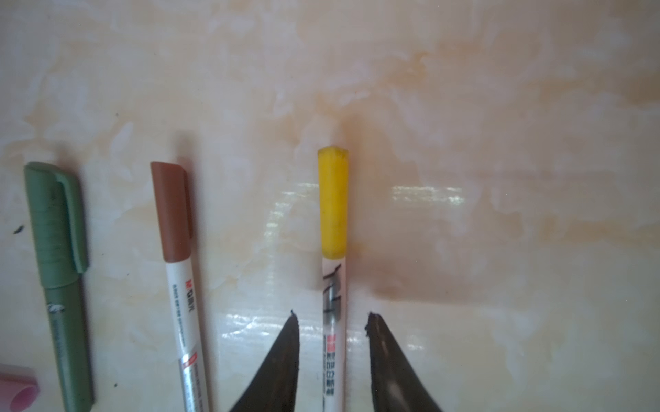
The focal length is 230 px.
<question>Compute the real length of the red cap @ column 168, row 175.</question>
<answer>4.2 centimetres.</answer>
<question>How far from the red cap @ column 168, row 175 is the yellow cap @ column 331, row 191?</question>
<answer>7.1 centimetres.</answer>
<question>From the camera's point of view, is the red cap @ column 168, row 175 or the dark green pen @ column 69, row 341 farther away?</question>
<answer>The dark green pen.</answer>
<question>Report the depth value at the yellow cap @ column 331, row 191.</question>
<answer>9.0 centimetres.</answer>
